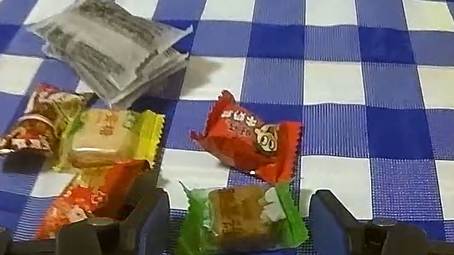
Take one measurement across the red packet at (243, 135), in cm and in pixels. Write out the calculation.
Physical size ≈ 3.9 cm
Opposite edges: (207, 119), (295, 158)
Apparent size = sqrt((295 - 207)^2 + (158 - 119)^2) = 96 px
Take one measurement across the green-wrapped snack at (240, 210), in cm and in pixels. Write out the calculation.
Physical size ≈ 2.2 cm
Opposite edges: (239, 187), (242, 251)
Apparent size = sqrt((242 - 239)^2 + (251 - 187)^2) = 64 px
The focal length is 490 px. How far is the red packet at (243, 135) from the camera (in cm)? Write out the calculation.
Distance from the camera = focal length * physical size / apparent size = 490 * 3.9 / 96 = 19.9 cm
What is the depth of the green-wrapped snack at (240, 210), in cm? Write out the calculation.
Distance from the camera = focal length * physical size / apparent size = 490 * 2.2 / 64 = 16.8 cm
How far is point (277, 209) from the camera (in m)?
0.164
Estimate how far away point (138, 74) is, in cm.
20.7
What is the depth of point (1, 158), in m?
0.204
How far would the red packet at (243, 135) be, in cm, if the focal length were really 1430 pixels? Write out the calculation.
Distance from the camera = focal length * physical size / apparent size = 1430 * 3.9 / 96 = 58.1 cm
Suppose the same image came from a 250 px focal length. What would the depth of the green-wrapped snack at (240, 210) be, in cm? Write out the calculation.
Distance from the camera = focal length * physical size / apparent size = 250 * 2.2 / 64 = 8.6 cm
